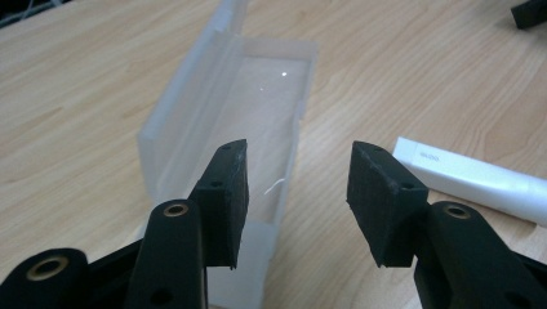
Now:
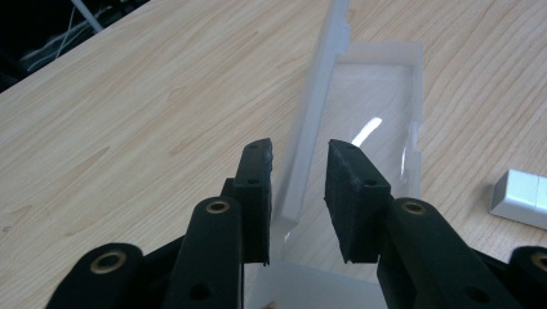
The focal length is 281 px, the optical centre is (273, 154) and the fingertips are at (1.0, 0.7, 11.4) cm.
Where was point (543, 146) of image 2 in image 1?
[430, 126]
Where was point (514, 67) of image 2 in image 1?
[421, 69]
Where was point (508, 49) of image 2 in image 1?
[419, 55]
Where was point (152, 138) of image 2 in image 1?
[107, 102]
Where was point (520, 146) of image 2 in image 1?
[415, 126]
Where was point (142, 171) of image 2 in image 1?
[94, 130]
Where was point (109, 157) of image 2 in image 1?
[61, 116]
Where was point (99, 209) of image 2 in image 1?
[47, 160]
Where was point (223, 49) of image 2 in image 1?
[185, 32]
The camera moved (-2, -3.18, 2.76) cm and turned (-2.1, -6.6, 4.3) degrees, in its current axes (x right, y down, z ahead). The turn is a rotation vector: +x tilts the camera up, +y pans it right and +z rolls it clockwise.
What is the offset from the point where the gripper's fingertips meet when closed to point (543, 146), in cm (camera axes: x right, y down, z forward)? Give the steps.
Match in image 1: (430, 126)
Lens distortion: small
With the camera's turn undone = (430, 126) rotated by (2.1, 6.6, -4.3) degrees = (473, 99)
Parallax in x = 473 - 543 = -70 px
Pixels from centre = 473 - 273 = 200 px
Depth = (focal length * move right - pixels from centre * move ahead) / parallax = (281 * (-2) - 200 * 2.76) / (-70) = (-562 - 552) / (-70) = -1114 / (-70) = 15.9 cm
Right of the camera = (x - centre x) * depth / focal length = (543 - 273) * 15.9 / 281 = 15.3 cm
Down from the camera = (y - centre y) * depth / focal length = (146 - 154) * 15.9 / 281 = -0.5 cm
Offset = (right, down, depth) - fingertips = (15.3, -0.5, 15.9) - (1.0, 0.7, 11.4) = (14.3, -1.2, 4.5) cm
Would closing now pinch that exact spot? no
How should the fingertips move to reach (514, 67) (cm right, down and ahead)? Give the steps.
Match in image 1: (421, 69)
Lens distortion: small
With the camera's turn undone = (421, 69) rotated by (2.1, 6.6, -4.3) degrees = (460, 38)
Parallax in x = 460 - 514 = -54 px
Pixels from centre = 460 - 273 = 187 px
Depth = (focal length * move right - pixels from centre * move ahead) / parallax = (281 * (-2) - 187 * 2.76) / (-54) = (-562 - 516.12) / (-54) = -1078.12 / (-54) = 20.0 cm
Right of the camera: about 17.3 cm
Down from the camera: about -6.3 cm
Offset = (right, down, depth) - fingertips = (17.3, -6.3, 20.0) - (1.0, 0.7, 11.4) = (16.3, -7.0, 8.6) cm
Would closing now pinch that exact spot? no
